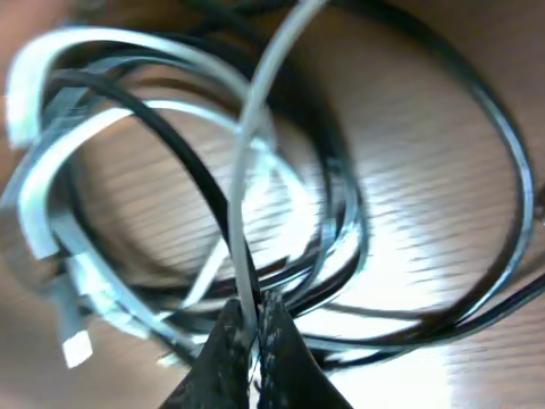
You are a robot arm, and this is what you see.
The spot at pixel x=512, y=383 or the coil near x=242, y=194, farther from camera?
The spot at pixel x=512, y=383.
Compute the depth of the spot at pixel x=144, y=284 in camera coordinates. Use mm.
Roughly 156 mm.
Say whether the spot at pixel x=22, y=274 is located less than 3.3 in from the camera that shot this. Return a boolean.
False
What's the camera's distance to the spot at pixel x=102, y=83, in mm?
Roughly 113 mm.
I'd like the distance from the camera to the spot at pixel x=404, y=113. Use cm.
Roughly 11.4 cm.
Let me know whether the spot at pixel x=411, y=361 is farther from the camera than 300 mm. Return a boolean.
False
